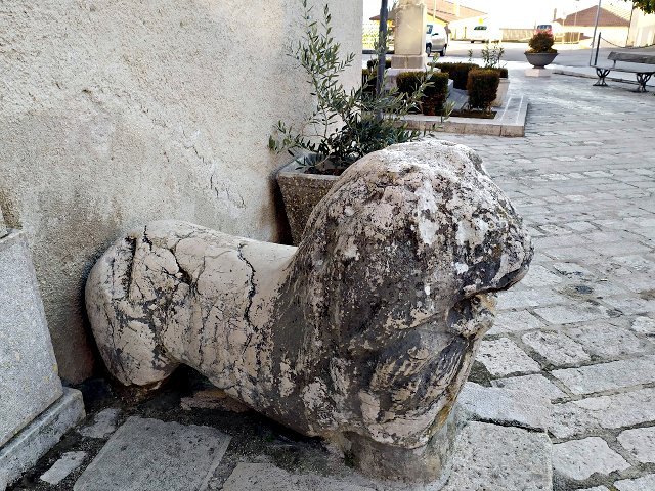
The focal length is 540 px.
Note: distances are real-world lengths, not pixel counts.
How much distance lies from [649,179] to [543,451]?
530 cm

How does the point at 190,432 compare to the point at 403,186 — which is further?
the point at 190,432

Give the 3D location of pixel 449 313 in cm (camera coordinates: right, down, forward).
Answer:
(30, 17, 134)

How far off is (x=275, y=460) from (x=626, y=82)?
50.9 feet

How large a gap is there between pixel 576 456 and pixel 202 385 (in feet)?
4.72

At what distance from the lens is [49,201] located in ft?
5.86

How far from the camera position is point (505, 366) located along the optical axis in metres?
2.64

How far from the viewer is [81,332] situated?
2.00 m

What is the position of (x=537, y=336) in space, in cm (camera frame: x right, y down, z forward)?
(113, 49, 291)

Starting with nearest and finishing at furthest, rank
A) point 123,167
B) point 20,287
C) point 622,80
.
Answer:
1. point 20,287
2. point 123,167
3. point 622,80

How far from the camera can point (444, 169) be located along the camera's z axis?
1369 millimetres

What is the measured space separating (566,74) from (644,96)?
207 inches

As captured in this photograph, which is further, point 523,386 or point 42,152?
point 523,386

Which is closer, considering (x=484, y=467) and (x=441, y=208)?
(x=441, y=208)

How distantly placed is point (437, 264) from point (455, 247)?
2.5 inches

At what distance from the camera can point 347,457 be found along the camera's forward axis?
1.67 m

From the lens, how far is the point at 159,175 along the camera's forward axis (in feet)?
7.54

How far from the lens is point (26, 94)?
166cm

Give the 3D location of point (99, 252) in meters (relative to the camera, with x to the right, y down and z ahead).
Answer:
(-0.84, 0.02, 2.01)

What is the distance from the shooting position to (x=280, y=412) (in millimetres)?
1644

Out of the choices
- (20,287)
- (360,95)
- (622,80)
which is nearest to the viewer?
(20,287)

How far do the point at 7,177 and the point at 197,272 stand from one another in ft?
2.05

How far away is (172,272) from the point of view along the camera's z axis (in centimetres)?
182
